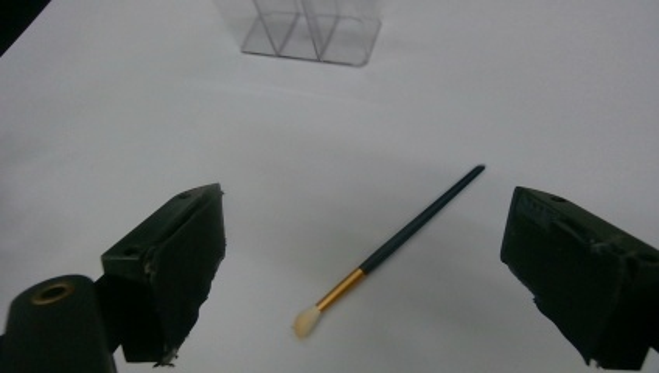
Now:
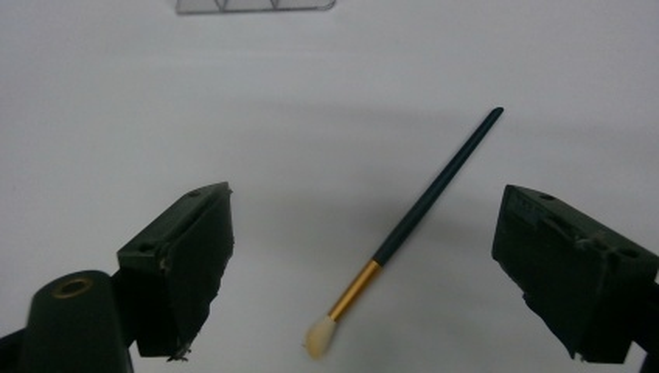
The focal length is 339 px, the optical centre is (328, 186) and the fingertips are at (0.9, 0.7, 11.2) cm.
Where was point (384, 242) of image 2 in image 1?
[370, 256]
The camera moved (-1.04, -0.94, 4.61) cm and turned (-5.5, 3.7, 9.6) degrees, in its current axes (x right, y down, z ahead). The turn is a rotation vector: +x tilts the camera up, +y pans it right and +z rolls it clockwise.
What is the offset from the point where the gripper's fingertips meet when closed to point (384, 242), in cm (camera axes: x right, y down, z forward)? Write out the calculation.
In image 1: (370, 256)
Lens distortion: small
Without the rotation = (370, 256) rotated by (5.5, -3.7, -9.6) degrees = (356, 216)
Disparity in x = 356 - 384 = -28 px
Pixels from centre = 356 - 328 = 28 px
Depth = (focal length × move right - pixels from centre × move ahead) / disparity = (339 × (-1.04) - 28 × 4.61) / (-28) = (-352.56 - 129.08) / (-28) = -481.64 / (-28) = 17.2 cm
Right of the camera = (x - centre x) × depth / focal length = (384 - 328) × 17.2 / 339 = 2.8 cm
Down from the camera = (y - centre y) × depth / focal length = (242 - 186) × 17.2 / 339 = 2.8 cm
From the fingertips = (right, down, depth) - fingertips = (2.8, 2.8, 17.2) - (0.9, 0.7, 11.2) = (1.9, 2.1, 6.0) cm
Between the fingers? no
